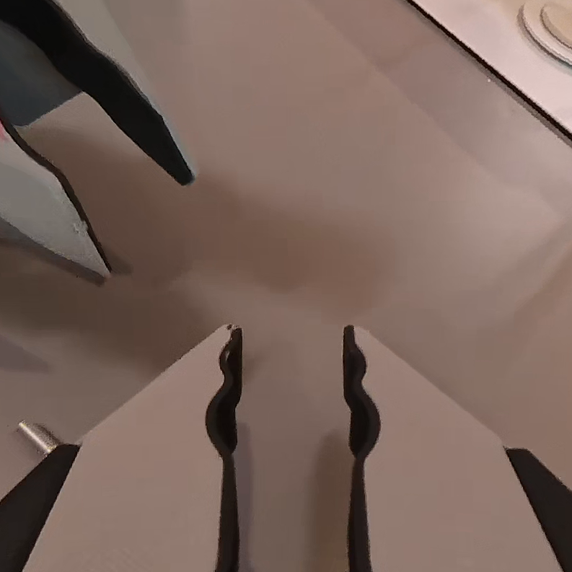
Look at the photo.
1. What distance is pixel 482,503 from the camera at?
about 79 millimetres
2. What distance is pixel 58,162 from the camera at?
about 257 millimetres
3. What distance is pixel 37,31 from the camera at?
about 173 millimetres
4. What distance is pixel 399,337 from the camera at?
about 229 millimetres
